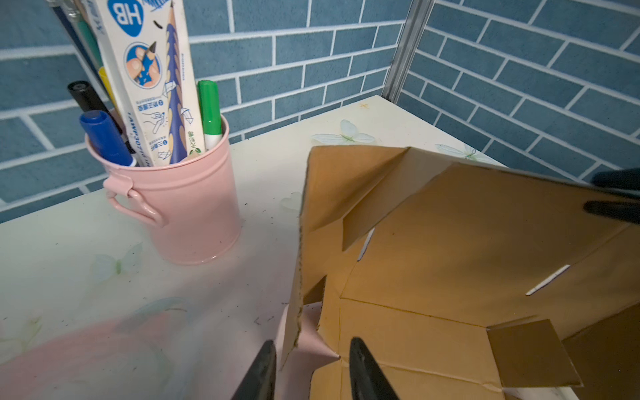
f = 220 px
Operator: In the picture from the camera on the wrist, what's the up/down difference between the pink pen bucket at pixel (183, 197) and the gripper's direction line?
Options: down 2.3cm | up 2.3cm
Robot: up 2.3cm
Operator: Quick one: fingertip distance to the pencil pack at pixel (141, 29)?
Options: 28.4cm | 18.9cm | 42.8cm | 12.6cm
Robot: 18.9cm
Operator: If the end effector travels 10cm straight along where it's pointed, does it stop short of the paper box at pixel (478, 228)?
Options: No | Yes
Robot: No
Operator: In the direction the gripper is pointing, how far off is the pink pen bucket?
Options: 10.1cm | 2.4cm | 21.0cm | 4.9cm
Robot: 10.1cm
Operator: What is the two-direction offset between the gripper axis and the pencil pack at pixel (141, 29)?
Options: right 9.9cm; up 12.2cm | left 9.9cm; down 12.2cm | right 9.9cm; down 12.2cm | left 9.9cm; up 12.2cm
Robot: left 9.9cm; up 12.2cm
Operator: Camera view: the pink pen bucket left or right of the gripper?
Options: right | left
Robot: left
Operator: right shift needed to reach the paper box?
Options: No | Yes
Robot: Yes
